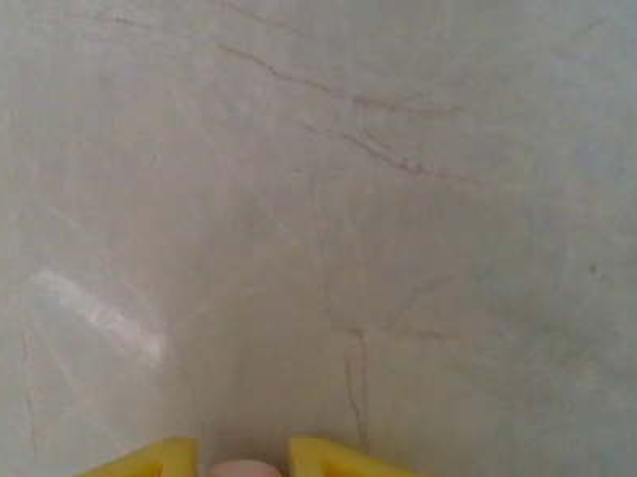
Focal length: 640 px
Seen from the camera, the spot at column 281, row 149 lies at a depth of 82 millimetres.
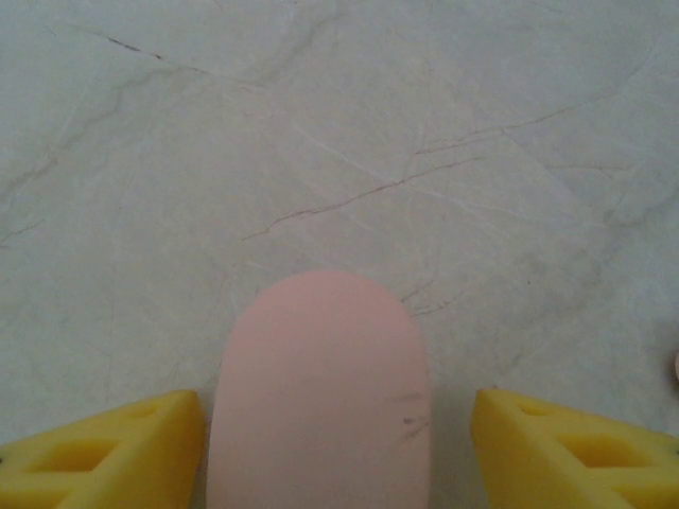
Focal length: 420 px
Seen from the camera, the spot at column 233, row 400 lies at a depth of 74 millimetres.
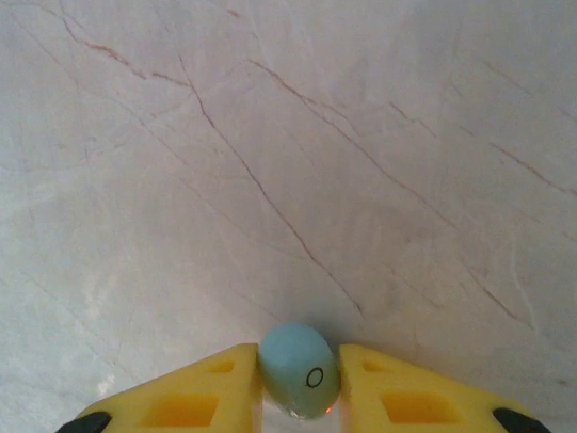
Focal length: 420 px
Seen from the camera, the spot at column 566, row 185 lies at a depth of 66 millimetres.
